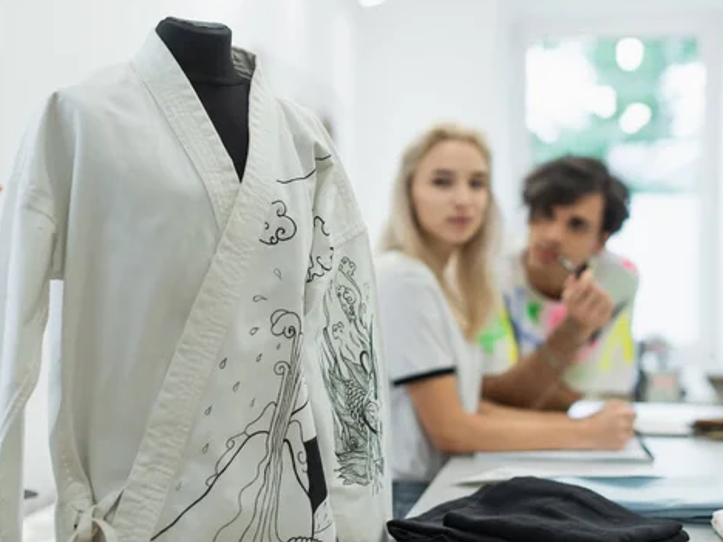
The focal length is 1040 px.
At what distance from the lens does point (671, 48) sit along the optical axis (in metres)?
4.59

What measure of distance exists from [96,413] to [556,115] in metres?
3.82

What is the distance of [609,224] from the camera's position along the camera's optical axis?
268cm

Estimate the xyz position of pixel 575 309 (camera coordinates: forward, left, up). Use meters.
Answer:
(2.31, -0.47, -0.09)

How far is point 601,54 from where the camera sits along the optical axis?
4645mm

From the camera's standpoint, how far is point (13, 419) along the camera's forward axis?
1.10 meters

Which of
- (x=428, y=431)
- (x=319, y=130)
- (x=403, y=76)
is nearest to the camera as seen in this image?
(x=319, y=130)

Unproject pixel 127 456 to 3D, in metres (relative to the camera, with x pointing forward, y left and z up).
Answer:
(1.15, 0.26, -0.21)

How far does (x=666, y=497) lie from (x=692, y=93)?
11.0 feet

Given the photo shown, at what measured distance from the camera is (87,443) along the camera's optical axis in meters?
1.15

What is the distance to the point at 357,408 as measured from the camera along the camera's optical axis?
53.9 inches

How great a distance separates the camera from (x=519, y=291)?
2.72 meters

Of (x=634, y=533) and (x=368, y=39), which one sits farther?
(x=368, y=39)

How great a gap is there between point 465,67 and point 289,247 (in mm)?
3227

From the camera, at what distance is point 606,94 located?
4.62m

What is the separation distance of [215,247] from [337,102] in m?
2.77

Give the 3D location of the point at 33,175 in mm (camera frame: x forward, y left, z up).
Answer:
(1117, 356, 104)

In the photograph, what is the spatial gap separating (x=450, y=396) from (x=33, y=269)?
1.08 meters

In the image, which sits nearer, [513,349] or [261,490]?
[261,490]

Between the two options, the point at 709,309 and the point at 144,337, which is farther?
the point at 709,309

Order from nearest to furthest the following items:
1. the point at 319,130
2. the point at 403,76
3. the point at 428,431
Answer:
the point at 319,130 → the point at 428,431 → the point at 403,76

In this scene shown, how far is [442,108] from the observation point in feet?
14.3

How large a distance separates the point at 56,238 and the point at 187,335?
180mm
